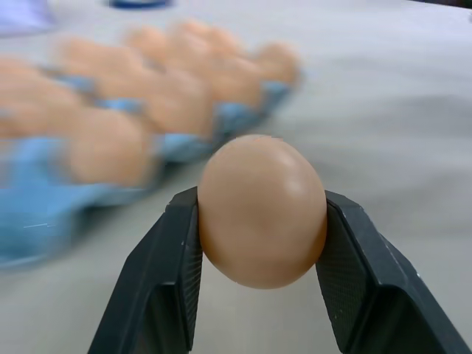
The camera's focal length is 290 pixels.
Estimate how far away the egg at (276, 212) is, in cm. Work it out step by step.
Real size ≈ 3.6 cm
Edges: (198, 212), (326, 212)
Apparent size = 326 - 198 = 128 px
Distance = focal length * real size / apparent size = 290 * 3.6 / 128 = 8.2 cm
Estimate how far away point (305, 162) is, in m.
0.09
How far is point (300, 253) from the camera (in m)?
0.08
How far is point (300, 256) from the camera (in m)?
0.08
